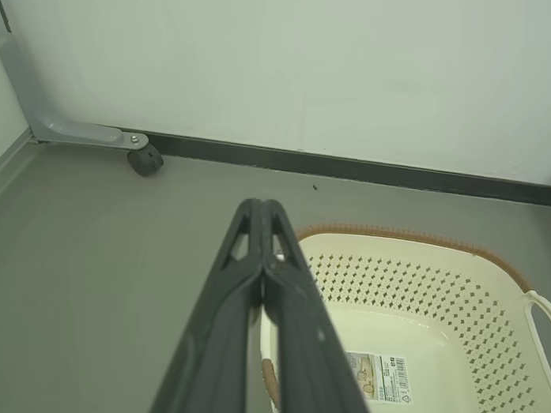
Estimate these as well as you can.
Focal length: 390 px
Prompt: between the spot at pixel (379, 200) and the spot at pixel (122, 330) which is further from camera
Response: the spot at pixel (379, 200)

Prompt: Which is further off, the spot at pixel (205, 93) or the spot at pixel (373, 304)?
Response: the spot at pixel (205, 93)

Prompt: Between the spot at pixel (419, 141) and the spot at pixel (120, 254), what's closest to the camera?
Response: the spot at pixel (120, 254)

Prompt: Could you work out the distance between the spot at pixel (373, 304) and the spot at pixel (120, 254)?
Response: 38.6 centimetres

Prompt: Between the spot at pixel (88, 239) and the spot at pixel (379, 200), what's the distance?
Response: 50.8 centimetres

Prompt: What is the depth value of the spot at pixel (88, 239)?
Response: 59.8 centimetres

